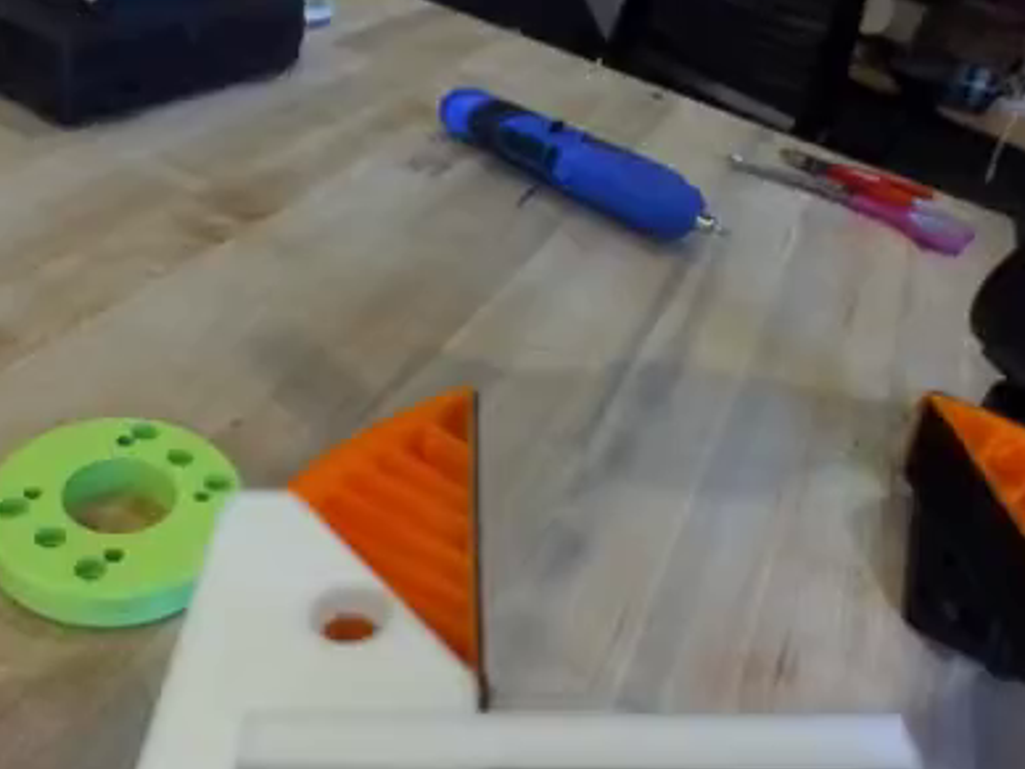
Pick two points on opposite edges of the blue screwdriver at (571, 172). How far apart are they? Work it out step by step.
True span: about 4.7 cm
Edge pixels: (560, 195), (591, 133)
Apparent span = sqrt((591 - 560)^2 + (195 - 133)^2) = 69 px
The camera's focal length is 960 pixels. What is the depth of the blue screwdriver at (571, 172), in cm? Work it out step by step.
Depth = focal length * true span / apparent span = 960 * 4.7 / 69 = 65.4 cm
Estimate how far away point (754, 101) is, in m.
1.802
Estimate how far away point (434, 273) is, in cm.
55.7
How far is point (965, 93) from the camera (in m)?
1.860
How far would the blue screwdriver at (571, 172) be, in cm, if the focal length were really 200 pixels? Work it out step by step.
Depth = focal length * true span / apparent span = 200 * 4.7 / 69 = 13.6 cm
